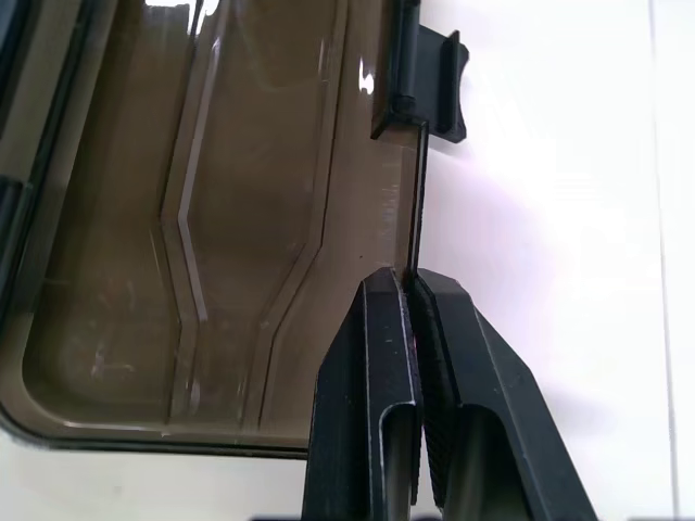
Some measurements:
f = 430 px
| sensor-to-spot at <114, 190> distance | 0.103m |
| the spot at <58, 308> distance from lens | 0.095m |
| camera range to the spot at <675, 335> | 0.195m |
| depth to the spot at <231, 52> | 0.119m |
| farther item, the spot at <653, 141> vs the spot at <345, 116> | The spot at <653, 141> |
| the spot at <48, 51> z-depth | 0.095m |
